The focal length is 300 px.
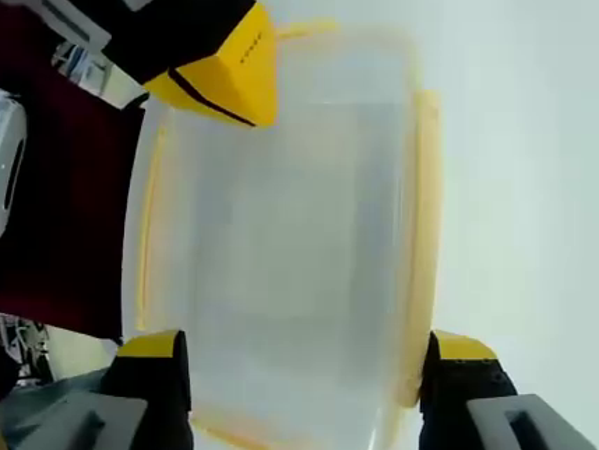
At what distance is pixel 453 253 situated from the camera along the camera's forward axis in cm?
15.5

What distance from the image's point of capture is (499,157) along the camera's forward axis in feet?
0.483

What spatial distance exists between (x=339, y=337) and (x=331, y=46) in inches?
8.31

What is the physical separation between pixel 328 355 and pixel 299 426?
0.216 feet

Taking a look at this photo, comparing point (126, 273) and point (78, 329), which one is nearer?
point (126, 273)

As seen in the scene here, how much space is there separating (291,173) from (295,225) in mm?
36

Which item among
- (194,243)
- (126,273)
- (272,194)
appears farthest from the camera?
(126,273)

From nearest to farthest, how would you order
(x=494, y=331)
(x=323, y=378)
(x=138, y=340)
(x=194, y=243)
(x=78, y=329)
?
(x=138, y=340)
(x=494, y=331)
(x=323, y=378)
(x=194, y=243)
(x=78, y=329)

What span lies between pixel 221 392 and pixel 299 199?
0.546 ft

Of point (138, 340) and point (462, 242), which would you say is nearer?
point (138, 340)

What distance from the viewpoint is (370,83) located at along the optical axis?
0.185m

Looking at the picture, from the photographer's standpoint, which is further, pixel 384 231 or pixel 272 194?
pixel 272 194

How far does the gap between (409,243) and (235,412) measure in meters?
0.187

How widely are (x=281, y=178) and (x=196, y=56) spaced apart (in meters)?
0.139

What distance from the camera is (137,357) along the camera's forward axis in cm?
8.0

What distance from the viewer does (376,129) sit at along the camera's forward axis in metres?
0.180

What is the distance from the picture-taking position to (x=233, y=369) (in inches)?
8.03

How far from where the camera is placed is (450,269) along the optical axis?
0.507 feet

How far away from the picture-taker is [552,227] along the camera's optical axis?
0.130m

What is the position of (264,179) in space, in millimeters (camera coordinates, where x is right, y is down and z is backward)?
(-25, -32, -209)

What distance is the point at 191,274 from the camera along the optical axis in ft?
0.747

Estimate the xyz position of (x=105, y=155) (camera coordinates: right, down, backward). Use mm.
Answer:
(-272, -92, -339)

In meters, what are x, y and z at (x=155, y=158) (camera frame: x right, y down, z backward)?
(-0.142, -0.063, -0.261)
